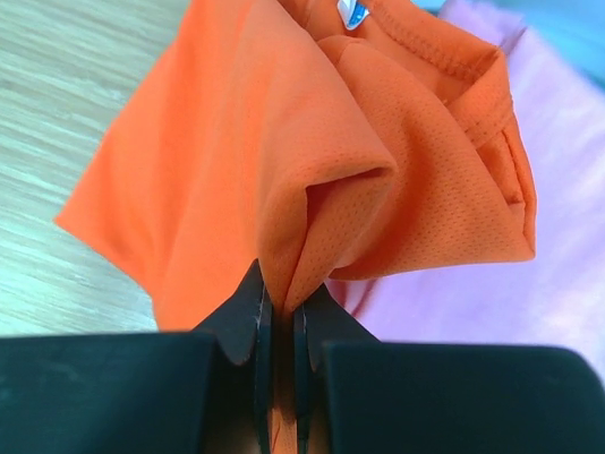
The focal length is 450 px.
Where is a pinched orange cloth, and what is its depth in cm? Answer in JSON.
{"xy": [290, 140], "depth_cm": 10.5}
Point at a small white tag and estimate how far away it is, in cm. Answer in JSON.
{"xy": [354, 13], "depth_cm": 21.4}
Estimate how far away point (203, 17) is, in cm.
20.0
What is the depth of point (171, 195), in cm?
22.3
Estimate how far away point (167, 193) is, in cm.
22.4
